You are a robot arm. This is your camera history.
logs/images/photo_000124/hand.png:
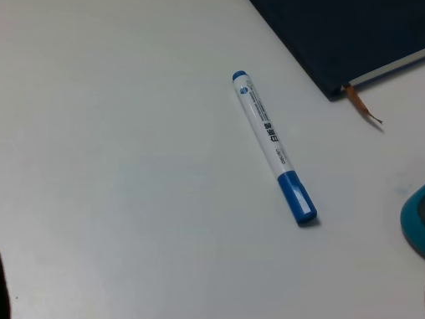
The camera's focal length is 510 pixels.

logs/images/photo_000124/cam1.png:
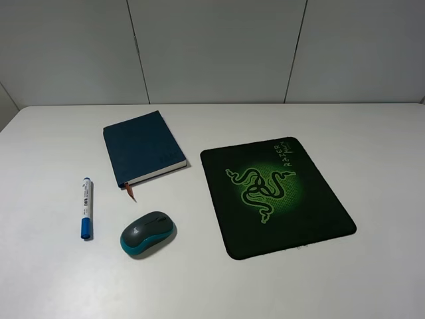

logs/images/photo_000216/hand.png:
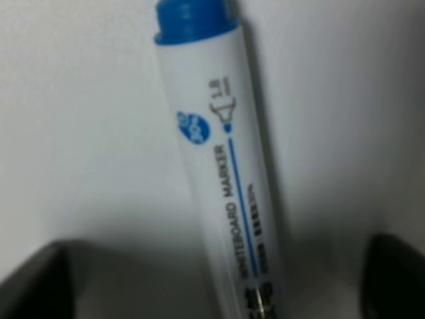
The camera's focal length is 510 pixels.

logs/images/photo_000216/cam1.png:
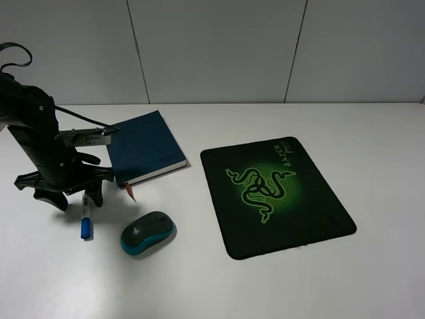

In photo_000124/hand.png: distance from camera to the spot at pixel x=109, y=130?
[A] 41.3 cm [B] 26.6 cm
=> A
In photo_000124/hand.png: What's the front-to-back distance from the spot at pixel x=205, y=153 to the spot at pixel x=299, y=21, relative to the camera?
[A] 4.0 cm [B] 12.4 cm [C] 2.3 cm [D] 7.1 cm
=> D
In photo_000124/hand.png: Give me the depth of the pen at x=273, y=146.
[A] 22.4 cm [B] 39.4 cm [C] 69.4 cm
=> B
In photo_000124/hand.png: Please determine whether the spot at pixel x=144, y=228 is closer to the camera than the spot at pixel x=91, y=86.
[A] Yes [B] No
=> A
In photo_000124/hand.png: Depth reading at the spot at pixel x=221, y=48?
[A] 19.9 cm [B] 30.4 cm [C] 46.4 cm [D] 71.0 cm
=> C
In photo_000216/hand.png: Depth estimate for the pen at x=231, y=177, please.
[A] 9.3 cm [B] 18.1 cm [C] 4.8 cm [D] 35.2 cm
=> A
